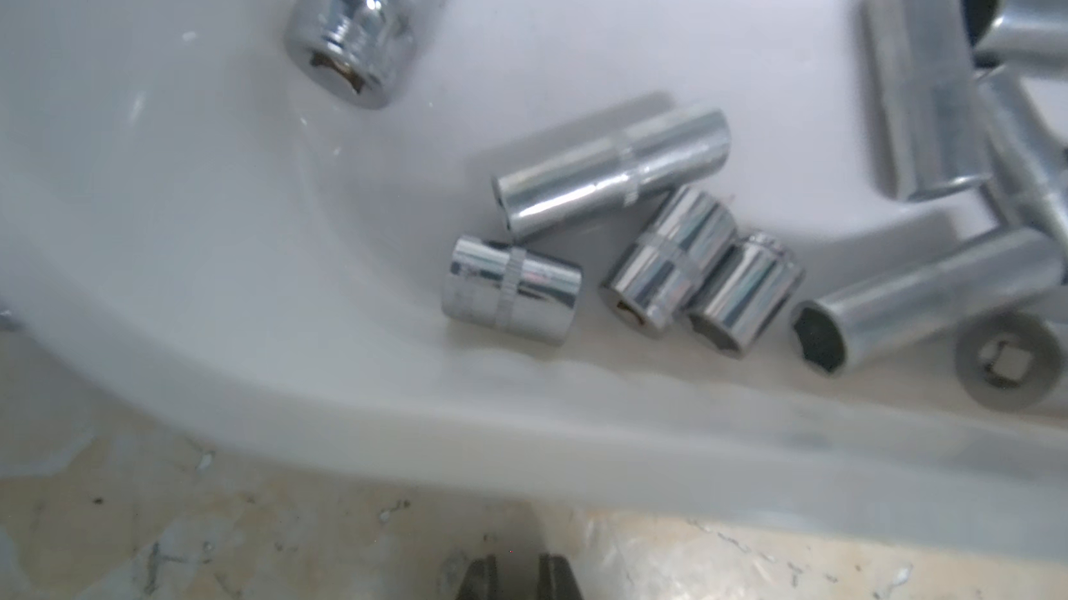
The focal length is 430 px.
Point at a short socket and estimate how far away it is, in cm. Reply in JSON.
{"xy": [513, 290], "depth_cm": 8.7}
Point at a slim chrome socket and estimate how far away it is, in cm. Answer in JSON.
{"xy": [663, 153], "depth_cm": 8.8}
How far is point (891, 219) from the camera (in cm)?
9.9
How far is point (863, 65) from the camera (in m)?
0.10
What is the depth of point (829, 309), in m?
0.09
